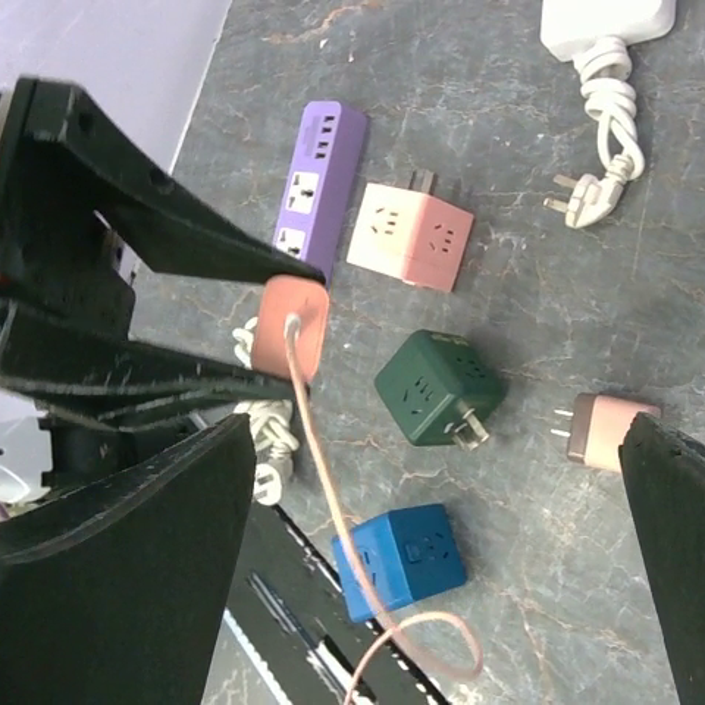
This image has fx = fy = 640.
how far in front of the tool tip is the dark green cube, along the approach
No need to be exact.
Approximately 0.16 m.
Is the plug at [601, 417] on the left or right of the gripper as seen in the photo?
Right.
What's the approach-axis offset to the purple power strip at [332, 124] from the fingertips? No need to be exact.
Approximately 0.39 m.
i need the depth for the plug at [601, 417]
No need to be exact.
Approximately 0.36 m.
